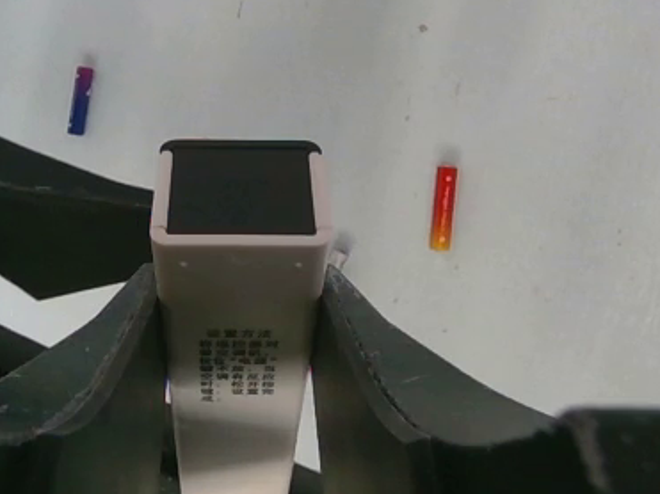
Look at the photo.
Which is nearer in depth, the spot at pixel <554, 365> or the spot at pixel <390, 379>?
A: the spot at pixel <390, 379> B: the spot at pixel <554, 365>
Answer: A
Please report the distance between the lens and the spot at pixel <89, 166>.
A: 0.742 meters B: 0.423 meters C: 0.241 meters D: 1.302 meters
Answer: B
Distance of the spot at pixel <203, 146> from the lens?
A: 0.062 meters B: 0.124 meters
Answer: B
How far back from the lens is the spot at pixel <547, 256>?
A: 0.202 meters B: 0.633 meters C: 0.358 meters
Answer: C
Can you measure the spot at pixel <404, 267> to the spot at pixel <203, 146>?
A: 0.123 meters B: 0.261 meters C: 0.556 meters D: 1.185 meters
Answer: B
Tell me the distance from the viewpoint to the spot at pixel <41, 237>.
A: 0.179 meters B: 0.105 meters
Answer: A
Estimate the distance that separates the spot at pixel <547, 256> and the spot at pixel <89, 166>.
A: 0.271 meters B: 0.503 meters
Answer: A
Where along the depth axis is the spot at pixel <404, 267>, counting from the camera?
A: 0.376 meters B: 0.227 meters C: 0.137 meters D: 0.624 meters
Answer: A
